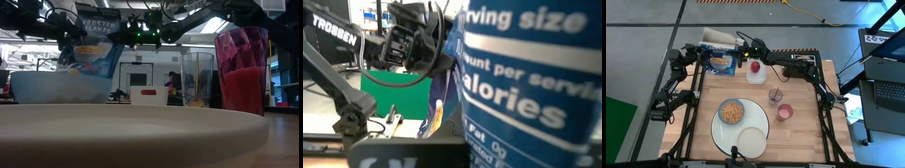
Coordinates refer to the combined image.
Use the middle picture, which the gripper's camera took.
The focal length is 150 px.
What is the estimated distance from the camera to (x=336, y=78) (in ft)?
1.169

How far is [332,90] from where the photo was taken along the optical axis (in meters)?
0.354

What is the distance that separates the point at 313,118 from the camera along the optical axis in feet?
1.488

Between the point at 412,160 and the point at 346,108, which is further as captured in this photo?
the point at 346,108

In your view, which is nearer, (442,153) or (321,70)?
(442,153)

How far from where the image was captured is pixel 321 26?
309mm

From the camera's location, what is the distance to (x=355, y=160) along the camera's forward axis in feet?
0.116

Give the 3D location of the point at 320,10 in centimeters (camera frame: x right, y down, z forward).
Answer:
(-26.5, -14.7, 30.3)

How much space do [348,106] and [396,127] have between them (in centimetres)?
14.9

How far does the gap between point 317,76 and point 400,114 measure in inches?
9.54

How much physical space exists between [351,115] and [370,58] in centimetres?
16.2

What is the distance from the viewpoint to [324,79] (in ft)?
1.135

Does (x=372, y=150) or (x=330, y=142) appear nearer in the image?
(x=372, y=150)

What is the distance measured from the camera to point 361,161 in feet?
0.116

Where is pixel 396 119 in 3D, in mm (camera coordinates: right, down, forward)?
(-177, 115, 481)

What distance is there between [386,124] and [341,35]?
10.52 inches
